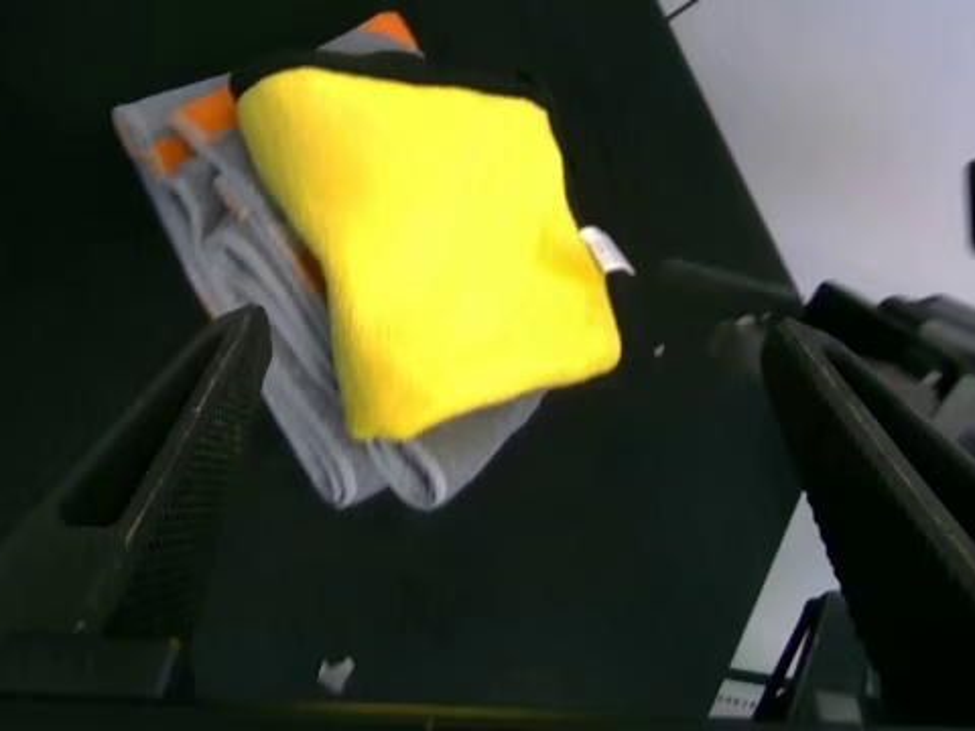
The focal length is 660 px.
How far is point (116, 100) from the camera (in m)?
0.264
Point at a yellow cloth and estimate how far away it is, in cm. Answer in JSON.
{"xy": [411, 169], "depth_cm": 24.1}
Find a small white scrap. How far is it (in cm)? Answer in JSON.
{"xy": [336, 671], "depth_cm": 27.4}
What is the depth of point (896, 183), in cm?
54.3
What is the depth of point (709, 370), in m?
0.502
